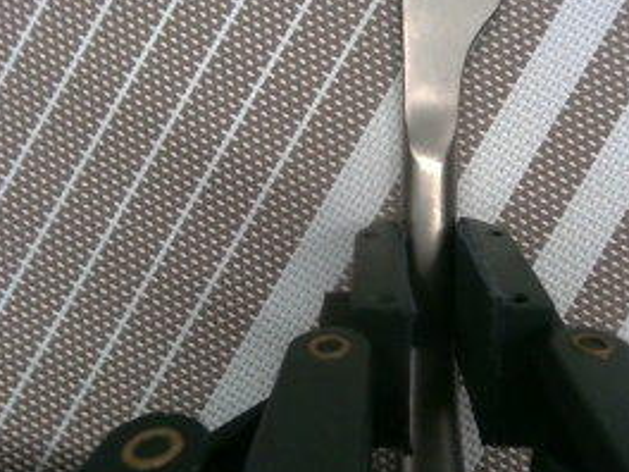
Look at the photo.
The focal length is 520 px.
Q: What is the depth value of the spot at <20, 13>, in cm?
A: 12.2 cm
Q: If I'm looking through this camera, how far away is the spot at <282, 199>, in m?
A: 0.113 m
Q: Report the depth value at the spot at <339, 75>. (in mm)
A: 110 mm
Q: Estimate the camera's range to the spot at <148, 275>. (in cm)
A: 11.8 cm
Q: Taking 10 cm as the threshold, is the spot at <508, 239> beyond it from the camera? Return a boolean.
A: False
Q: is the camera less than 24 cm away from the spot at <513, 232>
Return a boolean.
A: True
